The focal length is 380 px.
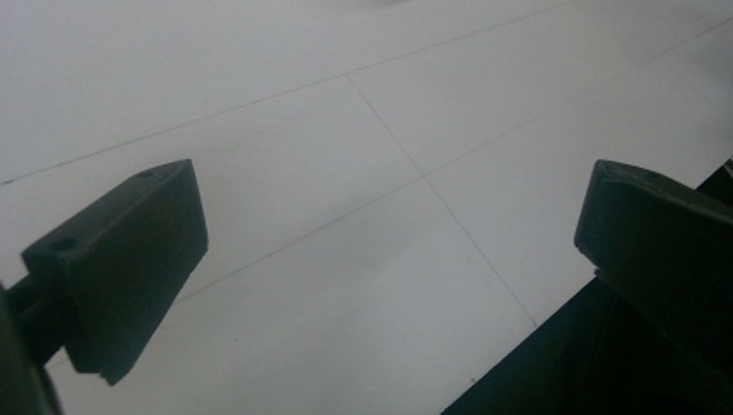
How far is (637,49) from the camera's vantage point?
352mm

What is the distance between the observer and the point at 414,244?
0.207 metres

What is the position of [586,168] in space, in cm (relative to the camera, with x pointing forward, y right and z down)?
(26.4, 15.8, -2.7)

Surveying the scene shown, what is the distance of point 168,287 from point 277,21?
241mm

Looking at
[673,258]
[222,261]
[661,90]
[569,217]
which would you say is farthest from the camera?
[661,90]

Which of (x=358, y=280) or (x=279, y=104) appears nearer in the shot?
(x=358, y=280)

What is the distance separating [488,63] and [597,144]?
103 mm

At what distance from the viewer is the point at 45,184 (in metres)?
0.177

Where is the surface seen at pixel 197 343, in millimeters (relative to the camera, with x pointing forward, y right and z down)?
(161, -72, 59)

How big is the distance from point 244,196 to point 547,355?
179mm

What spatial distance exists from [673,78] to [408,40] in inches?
10.12

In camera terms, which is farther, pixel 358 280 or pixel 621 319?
pixel 621 319

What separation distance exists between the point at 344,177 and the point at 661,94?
1.004 feet

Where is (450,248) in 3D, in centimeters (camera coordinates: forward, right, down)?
(21.1, 4.8, 2.3)

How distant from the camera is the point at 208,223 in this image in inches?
7.29

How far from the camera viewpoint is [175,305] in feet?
0.544

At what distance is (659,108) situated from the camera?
0.317 meters

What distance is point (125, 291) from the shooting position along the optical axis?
0.204ft

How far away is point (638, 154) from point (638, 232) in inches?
10.52

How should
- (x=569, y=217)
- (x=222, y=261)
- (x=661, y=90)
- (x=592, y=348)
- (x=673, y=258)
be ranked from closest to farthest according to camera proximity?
1. (x=673, y=258)
2. (x=222, y=261)
3. (x=592, y=348)
4. (x=569, y=217)
5. (x=661, y=90)

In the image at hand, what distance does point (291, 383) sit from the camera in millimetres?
162

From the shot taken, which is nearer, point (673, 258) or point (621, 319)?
point (673, 258)

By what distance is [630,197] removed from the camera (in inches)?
2.88
